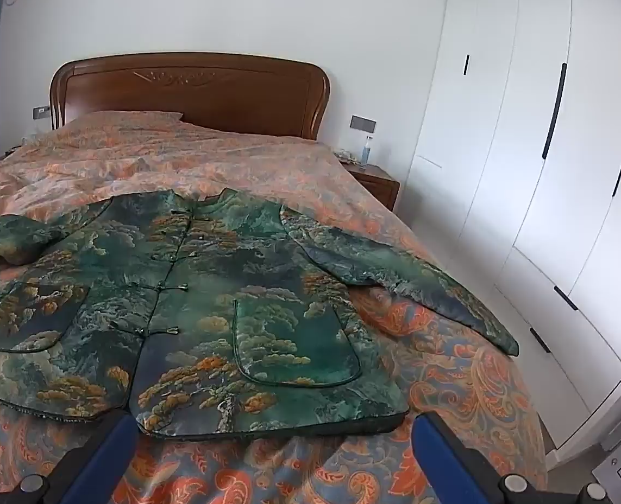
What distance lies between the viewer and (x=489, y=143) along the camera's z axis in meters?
1.574

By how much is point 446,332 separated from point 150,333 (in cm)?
42.8

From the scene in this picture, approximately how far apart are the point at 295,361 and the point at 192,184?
2.151ft

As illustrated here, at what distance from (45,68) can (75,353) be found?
230.6 centimetres

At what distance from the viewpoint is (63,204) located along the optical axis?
0.632 m

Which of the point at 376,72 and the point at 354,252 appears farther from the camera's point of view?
the point at 376,72

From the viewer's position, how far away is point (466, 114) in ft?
5.789

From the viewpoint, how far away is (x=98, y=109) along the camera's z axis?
161.2 centimetres

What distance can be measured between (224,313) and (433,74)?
7.976 ft

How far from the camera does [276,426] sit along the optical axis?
268mm

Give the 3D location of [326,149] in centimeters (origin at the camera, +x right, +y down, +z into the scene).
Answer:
(9.3, -56.0, 176.4)

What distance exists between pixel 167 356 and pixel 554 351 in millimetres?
1384

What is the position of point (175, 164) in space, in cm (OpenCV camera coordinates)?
(-44.9, -31.5, 105.9)

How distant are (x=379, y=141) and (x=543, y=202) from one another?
4.310 ft

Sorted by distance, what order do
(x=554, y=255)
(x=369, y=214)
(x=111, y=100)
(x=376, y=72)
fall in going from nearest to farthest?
(x=369, y=214)
(x=554, y=255)
(x=111, y=100)
(x=376, y=72)

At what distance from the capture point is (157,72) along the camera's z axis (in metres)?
1.648

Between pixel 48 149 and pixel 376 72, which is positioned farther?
pixel 376 72

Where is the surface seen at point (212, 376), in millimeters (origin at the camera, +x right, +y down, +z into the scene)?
(-98, 124, 309)

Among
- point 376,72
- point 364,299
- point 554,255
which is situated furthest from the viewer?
point 376,72

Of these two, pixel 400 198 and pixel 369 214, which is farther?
pixel 400 198

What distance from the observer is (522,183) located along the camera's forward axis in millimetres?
1335

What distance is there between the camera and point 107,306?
0.362 m

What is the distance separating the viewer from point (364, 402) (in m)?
0.306
